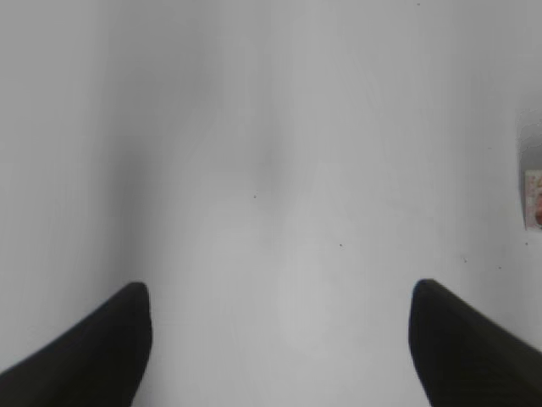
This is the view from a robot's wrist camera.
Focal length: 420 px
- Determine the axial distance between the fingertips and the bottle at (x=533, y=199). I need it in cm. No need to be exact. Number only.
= 22
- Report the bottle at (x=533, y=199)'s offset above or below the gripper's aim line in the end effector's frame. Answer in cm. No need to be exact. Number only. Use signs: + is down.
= 6
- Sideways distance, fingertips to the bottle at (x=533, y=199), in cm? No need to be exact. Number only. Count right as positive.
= 21
